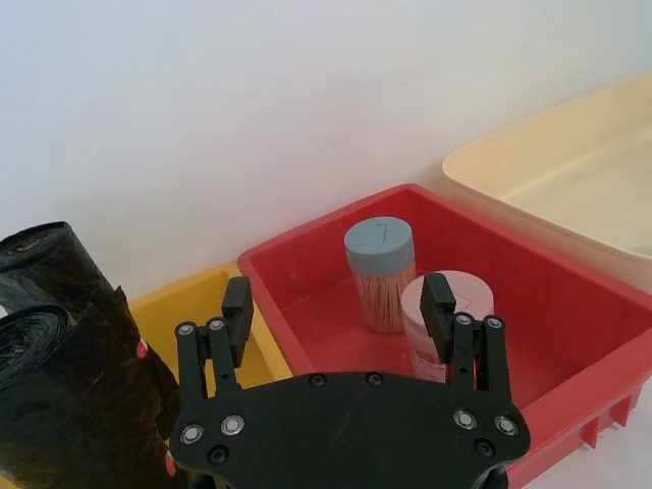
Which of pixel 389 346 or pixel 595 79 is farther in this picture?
pixel 595 79

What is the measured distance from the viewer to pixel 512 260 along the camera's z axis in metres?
0.280

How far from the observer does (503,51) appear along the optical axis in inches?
16.06

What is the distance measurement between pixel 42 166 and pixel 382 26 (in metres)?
0.285

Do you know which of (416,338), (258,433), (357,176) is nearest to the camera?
(258,433)

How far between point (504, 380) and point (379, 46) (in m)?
0.308

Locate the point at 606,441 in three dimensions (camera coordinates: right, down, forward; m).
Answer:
(0.154, 0.108, 0.218)

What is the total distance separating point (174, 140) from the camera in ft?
0.988

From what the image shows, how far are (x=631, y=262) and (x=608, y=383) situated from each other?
90mm

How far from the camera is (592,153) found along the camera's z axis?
1.605ft

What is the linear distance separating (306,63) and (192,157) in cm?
11.9

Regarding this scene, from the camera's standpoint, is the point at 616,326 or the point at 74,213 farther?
the point at 74,213

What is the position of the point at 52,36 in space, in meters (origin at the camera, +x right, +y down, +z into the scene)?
(-0.169, -0.130, 0.246)

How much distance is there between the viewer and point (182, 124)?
300 millimetres

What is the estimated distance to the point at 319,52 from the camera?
32.7cm

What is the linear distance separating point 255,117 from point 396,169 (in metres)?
0.155

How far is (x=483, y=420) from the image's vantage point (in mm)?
104

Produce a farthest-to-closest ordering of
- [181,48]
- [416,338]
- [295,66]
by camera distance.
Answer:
[295,66]
[181,48]
[416,338]

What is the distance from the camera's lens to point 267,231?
366 millimetres

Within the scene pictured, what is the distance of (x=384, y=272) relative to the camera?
0.949 feet

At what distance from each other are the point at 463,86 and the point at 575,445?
328mm

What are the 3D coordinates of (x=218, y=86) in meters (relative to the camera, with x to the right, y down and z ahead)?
(-0.081, -0.121, 0.302)

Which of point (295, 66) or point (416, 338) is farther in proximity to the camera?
point (295, 66)
